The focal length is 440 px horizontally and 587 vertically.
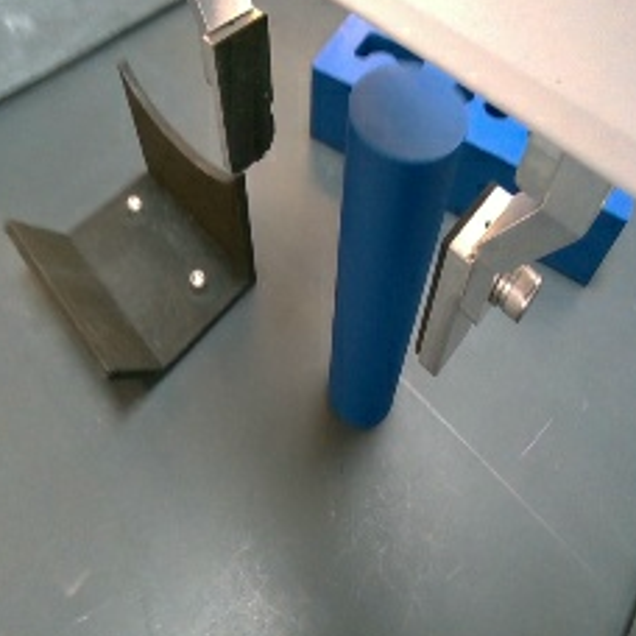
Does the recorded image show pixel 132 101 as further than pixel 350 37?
No

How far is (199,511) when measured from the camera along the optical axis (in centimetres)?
23.1

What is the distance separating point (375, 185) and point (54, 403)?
8.68 inches

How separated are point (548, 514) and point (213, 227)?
0.781 ft

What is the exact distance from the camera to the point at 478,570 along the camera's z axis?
222 mm

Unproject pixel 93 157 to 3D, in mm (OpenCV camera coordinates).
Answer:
(-182, -98, 349)

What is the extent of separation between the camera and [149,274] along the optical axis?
29.0cm

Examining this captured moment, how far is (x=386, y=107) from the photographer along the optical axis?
0.472 ft

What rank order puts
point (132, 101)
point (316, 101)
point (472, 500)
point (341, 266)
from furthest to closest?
point (316, 101), point (132, 101), point (472, 500), point (341, 266)

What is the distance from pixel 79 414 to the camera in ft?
0.832

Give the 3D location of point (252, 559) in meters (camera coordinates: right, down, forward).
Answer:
(-0.034, 0.093, 0.222)

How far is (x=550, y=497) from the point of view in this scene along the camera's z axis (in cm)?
23.9

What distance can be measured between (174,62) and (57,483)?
0.302 metres

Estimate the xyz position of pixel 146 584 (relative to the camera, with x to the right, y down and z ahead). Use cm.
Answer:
(-8.6, 10.0, 21.6)

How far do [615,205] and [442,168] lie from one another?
0.634ft

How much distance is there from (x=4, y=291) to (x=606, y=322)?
40.6 cm

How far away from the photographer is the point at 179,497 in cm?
23.4

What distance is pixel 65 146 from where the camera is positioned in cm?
35.3

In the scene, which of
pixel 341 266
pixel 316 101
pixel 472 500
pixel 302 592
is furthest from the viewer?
pixel 316 101

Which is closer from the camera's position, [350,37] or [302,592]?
[302,592]

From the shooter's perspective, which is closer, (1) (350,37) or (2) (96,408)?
(2) (96,408)

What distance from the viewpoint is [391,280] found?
0.559 ft

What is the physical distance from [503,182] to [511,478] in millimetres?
145
